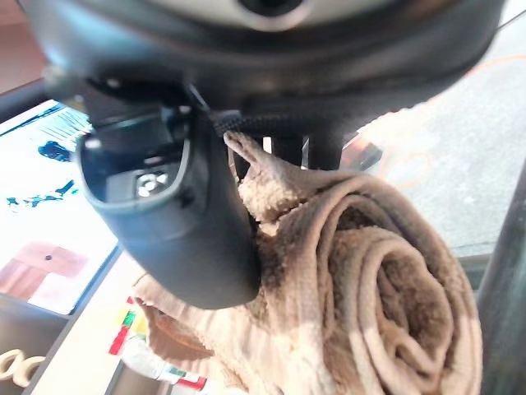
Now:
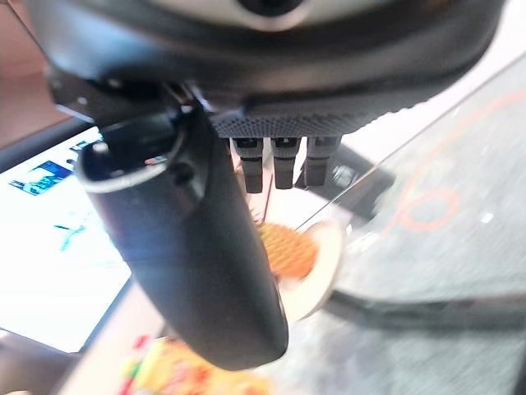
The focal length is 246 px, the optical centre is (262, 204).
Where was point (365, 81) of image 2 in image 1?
on the gripper
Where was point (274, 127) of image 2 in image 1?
on the gripper
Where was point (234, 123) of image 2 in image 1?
on the gripper
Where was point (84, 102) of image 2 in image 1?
on the gripper
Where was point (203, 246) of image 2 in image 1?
on the gripper
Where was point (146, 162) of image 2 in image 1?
on the gripper
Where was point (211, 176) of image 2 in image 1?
on the gripper
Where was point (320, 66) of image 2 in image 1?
on the gripper
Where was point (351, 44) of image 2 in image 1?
on the gripper
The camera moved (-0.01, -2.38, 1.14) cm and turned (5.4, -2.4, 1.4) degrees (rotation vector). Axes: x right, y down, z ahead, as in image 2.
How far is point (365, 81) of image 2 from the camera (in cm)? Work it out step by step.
Same point in image 1: it moves with the camera, so can't triangulate
Depth by eye ≈ 4.7 cm
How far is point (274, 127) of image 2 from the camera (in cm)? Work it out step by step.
Same point in image 1: it moves with the camera, so can't triangulate
Depth by eye ≈ 7.6 cm
